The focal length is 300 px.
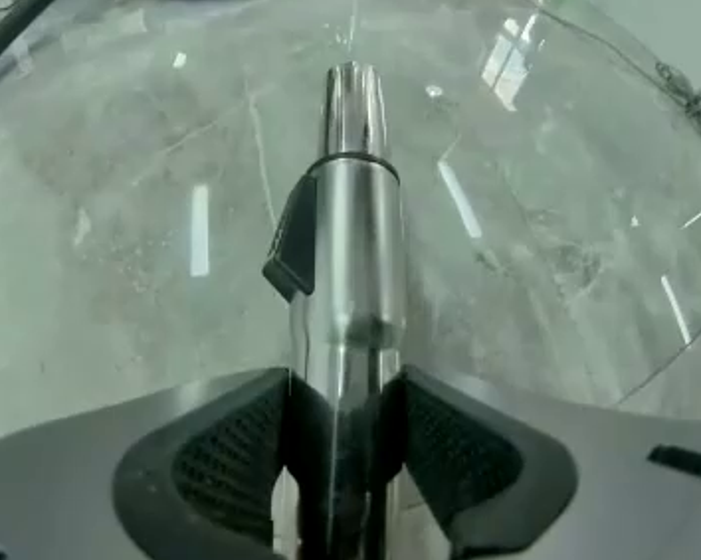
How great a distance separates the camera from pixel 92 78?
197mm

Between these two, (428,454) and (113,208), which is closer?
(428,454)

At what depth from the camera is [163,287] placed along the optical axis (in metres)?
0.148

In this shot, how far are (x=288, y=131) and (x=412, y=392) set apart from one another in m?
0.183

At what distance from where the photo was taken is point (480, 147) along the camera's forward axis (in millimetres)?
210

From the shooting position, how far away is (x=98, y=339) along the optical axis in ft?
0.439

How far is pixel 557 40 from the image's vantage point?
1.122ft

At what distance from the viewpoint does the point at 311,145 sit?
0.191m

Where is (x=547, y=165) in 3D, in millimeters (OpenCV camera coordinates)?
(167, -90, 213)

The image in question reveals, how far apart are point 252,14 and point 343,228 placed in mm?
346

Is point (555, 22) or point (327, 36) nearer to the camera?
point (327, 36)

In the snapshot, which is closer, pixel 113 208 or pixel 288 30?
pixel 113 208

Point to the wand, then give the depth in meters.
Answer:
[353,236], 0.108 meters

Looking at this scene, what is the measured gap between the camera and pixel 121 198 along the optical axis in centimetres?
16.1

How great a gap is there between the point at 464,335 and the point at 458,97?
0.211 metres

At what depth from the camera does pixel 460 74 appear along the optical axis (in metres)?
0.248

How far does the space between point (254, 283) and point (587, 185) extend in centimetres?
27.3

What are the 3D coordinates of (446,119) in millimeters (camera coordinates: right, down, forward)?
(81, -130, 217)
